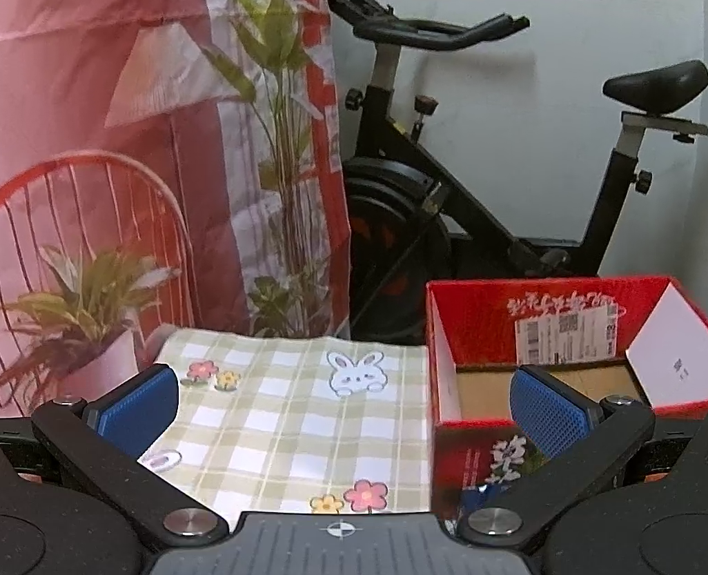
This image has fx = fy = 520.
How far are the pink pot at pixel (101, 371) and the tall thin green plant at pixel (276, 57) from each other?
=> 60.9 cm
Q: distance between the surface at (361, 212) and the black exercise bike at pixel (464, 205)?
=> 25.9 cm
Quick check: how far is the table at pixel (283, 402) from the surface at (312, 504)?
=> 15.9 cm
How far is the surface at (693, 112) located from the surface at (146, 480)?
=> 147.9 cm
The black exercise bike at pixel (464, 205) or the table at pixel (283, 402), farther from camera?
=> the black exercise bike
